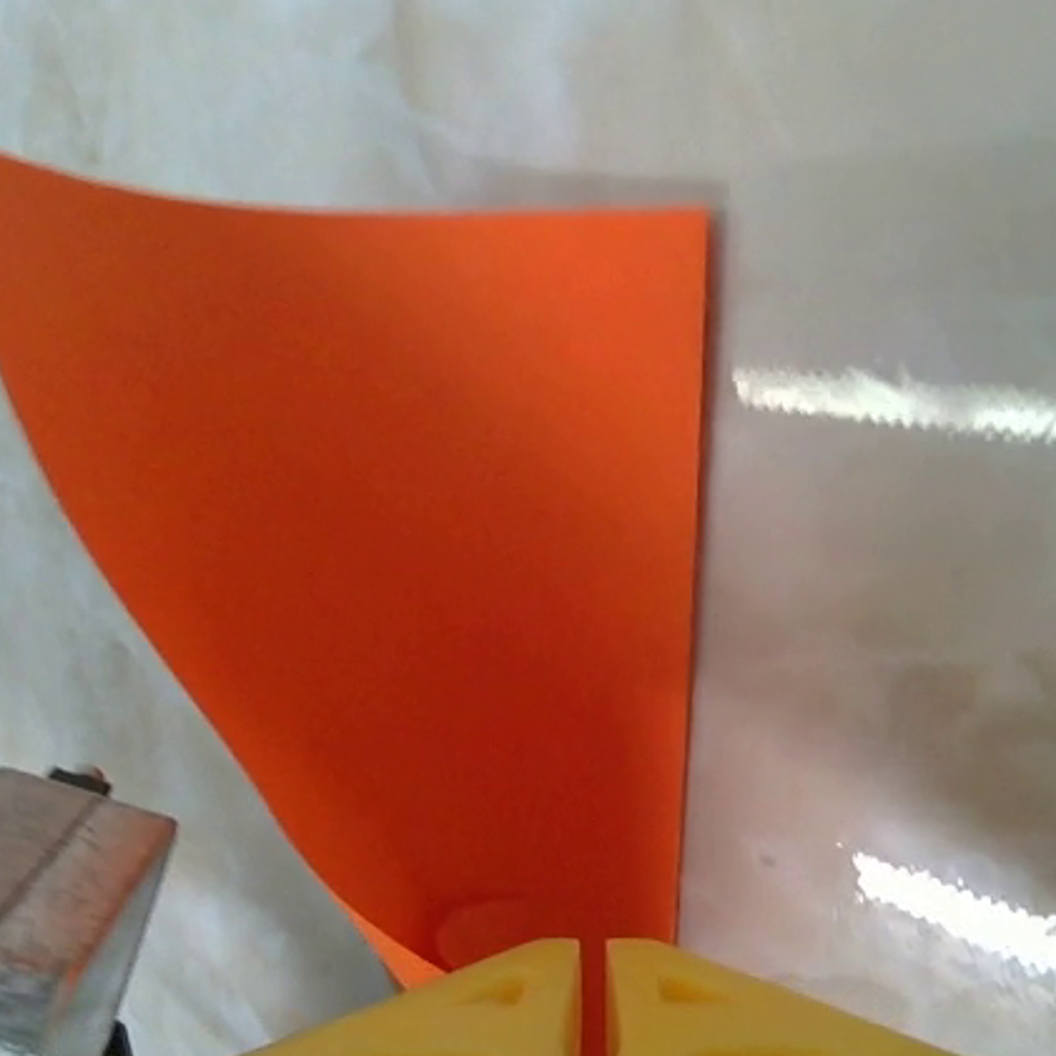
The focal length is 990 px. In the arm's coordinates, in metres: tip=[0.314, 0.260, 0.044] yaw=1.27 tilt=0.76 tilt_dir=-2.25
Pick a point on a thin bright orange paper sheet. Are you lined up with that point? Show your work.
Thin bright orange paper sheet: at (374, 462)
Spot straight below the gripper: (788, 860)
Error right in the picture ≈ -0.061 m
Error up in the picture ≈ 0.047 m
Picture right, in the arm's axes = (cos(yaw), sin(yaw)) = (cos(1.27), sin(1.27)) = (0.296, 0.955)
Picture up, in the arm's axes = (-sin(yaw), cos(yaw)) = (-0.955, 0.296)
Move = error right × picture right + error up × picture up = -0.061 × (0.296, 0.955) + 0.047 × (-0.955, 0.296) = (-0.063, -0.044) m
New position = tip + move = (0.314, 0.260) + (-0.063, -0.044) = (0.251, 0.216) m
Length of the move = √((-0.063)² + (-0.044)²) = 0.077 m
Lined up (within 0.02 m)? 0.077 ≥ 0.02, so no
